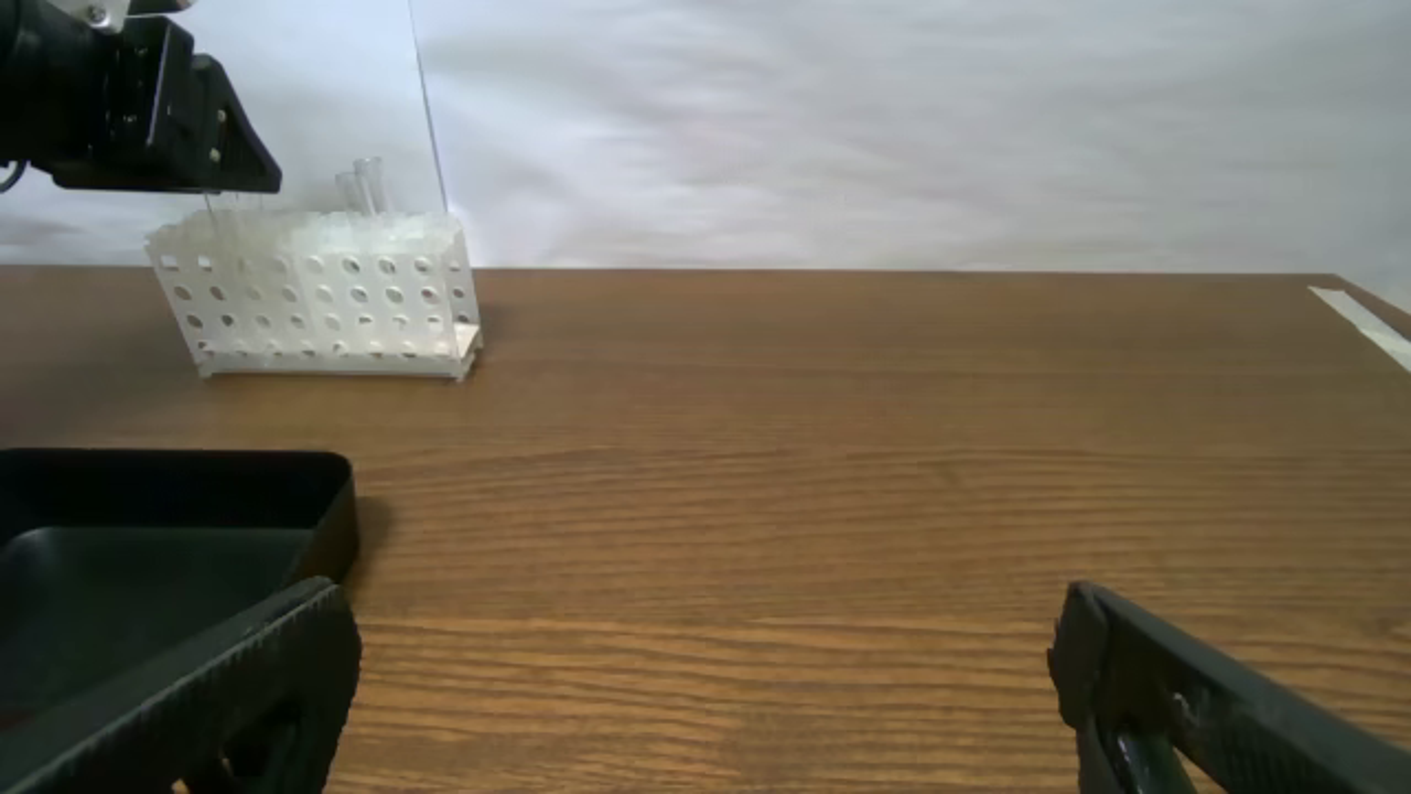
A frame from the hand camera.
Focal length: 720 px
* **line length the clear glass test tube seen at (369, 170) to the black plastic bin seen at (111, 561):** 0.34 m
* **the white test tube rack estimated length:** 0.19 m
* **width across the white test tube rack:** 0.10 m
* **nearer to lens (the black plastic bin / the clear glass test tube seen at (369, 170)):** The black plastic bin
